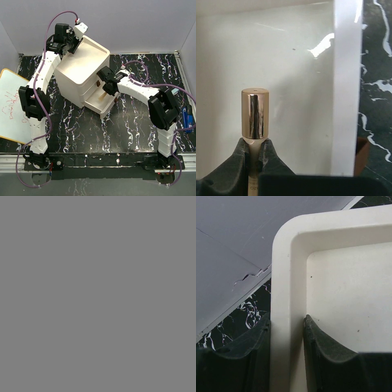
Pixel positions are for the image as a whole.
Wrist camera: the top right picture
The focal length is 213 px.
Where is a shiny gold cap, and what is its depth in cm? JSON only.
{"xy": [254, 114], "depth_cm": 11.9}
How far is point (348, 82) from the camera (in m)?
0.117
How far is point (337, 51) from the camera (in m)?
0.115
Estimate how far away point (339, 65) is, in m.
0.117
